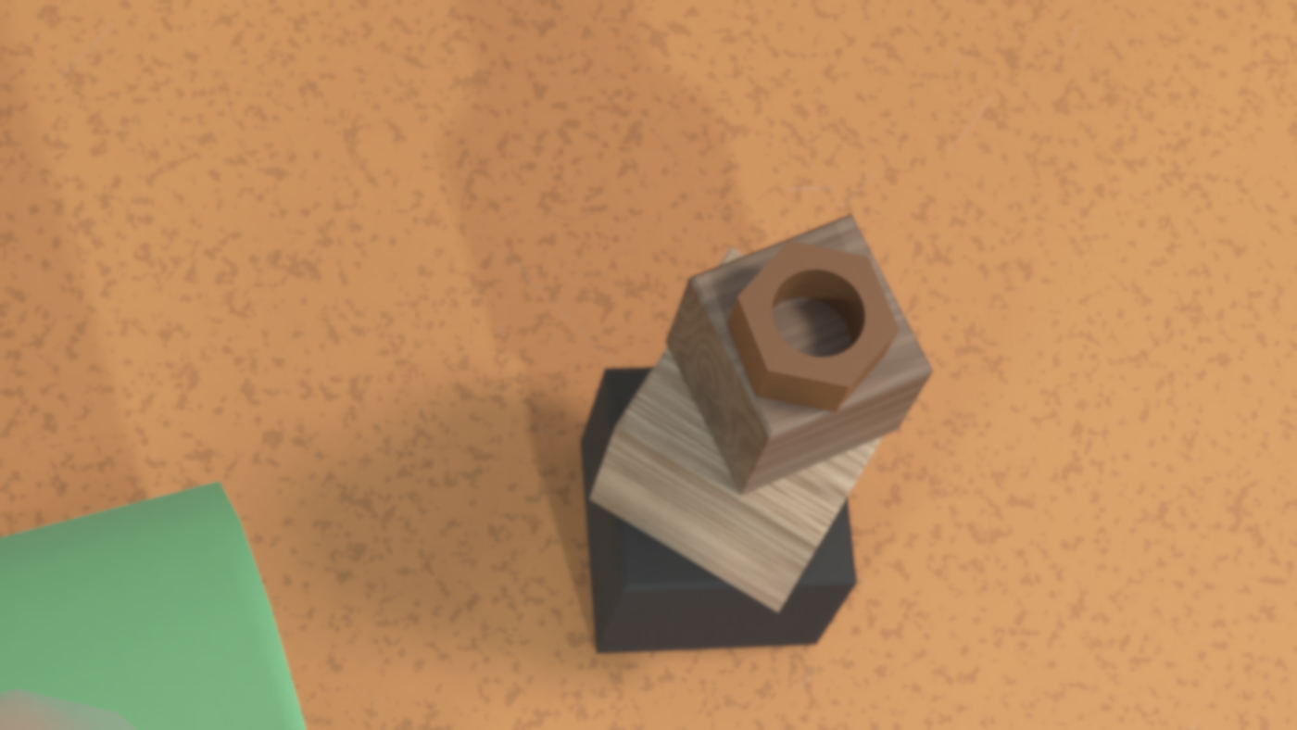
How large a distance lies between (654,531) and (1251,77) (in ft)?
0.693

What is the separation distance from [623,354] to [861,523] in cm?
6.5

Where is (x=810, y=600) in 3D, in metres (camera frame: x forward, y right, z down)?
(0.654, 0.034, 0.049)

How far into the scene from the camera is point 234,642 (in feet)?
1.627

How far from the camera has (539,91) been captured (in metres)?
0.728

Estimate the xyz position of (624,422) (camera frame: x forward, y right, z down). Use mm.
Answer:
(601, -5, 11)

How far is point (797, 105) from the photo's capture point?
735 mm

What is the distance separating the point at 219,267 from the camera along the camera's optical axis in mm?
702

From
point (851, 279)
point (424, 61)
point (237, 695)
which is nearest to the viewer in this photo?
point (237, 695)

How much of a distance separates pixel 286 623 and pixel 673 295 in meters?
0.116

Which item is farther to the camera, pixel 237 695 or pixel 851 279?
pixel 851 279

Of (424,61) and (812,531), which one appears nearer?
(812,531)

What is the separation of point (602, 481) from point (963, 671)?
109mm

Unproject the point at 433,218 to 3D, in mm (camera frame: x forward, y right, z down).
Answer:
(713, -49, -33)

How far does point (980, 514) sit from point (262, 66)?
0.631 ft

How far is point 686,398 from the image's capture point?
60.4 cm

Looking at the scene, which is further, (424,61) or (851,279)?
(424,61)

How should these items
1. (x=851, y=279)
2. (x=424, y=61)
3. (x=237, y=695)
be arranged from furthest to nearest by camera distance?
1. (x=424, y=61)
2. (x=851, y=279)
3. (x=237, y=695)

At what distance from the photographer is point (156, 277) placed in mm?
699

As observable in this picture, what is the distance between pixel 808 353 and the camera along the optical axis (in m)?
0.574

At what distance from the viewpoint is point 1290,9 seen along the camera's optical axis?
762 mm

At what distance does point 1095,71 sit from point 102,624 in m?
0.336

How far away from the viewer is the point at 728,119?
0.731 m
